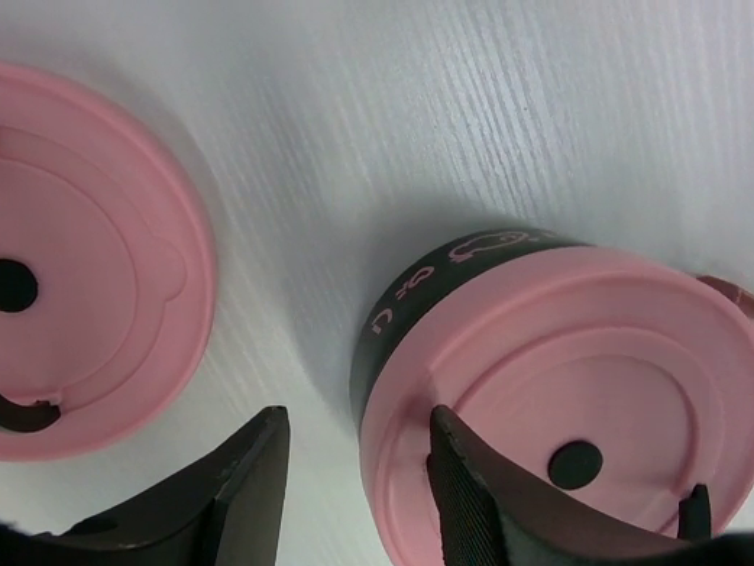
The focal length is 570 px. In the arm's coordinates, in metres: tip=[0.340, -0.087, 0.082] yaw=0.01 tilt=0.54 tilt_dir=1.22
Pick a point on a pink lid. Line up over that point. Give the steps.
Pink lid: pixel (605, 348)
Going straight down, the gripper lands at: (318, 334)
Error right in the picture ~ 0.065 m
Error up in the picture ~ 0.018 m (as if seen from straight overhead; perspective puts the point's pixel below the landing spot)
Picture right, in the arm's axes = (cos(yaw), sin(yaw)) = (cos(0.01), sin(0.01)) = (1.000, 0.010)
Picture up, in the arm's axes = (-sin(yaw), cos(yaw)) = (-0.010, 1.000)
Move = error right * picture right + error up * picture up = 0.065 * (1.000, 0.010) + 0.018 * (-0.010, 1.000) = (0.065, 0.019) m
New position = tip + move = (0.340, -0.087) + (0.065, 0.019) = (0.405, -0.068) m
Length of the move = sqrt(0.065**2 + 0.019**2) = 0.068 m
Lined up already (within 0.02 m)? 0.068 >= 0.02, so no
